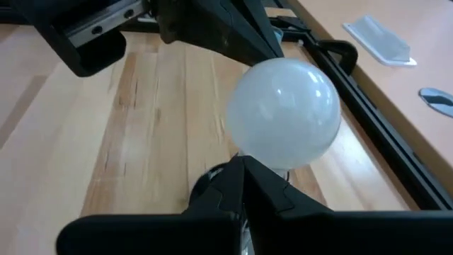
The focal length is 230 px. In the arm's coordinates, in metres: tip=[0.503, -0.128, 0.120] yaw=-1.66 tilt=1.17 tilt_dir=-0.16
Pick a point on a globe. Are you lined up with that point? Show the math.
Globe: pixel (282, 113)
Going straight down, the gripper lands at: (216, 249)
Gap right in the picture ≈ 0.016 m
Gap up in the picture ≈ 0.021 m
Picture right, in the arm's axes = (cos(yaw), sin(yaw)) = (cos(-1.66), sin(-1.66)) = (-0.089, -0.996)
Picture up, in the arm's axes = (-sin(yaw), cos(yaw)) = (0.996, -0.089)
Move = gap right × picture right + gap up × picture up = 0.016 × (-0.089, -0.996) + 0.021 × (0.996, -0.089) = (0.019, -0.018) m
Target = tip + move = (0.503, -0.128) + (0.019, -0.018) = (0.522, -0.146) m
Length of the move = √(0.019² + (-0.018)²) = 0.026 m
Lined up (within 0.02 m)? 0.026 ≥ 0.02, so no
